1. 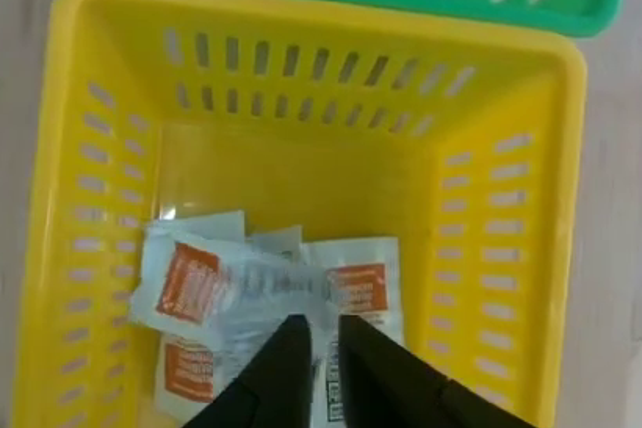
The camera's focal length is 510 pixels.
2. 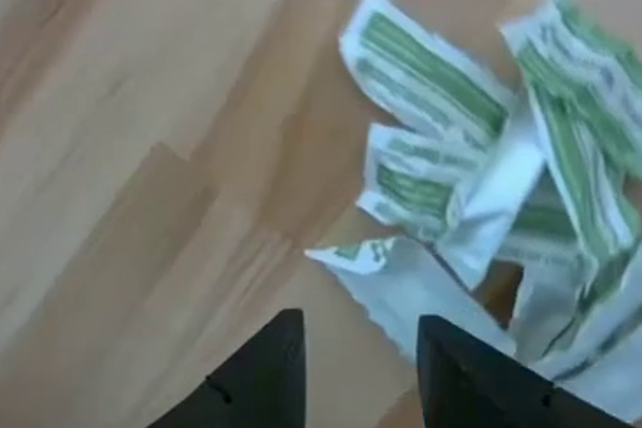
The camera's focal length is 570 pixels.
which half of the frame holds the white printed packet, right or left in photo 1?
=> Left.
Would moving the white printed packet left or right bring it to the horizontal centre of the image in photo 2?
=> Left.
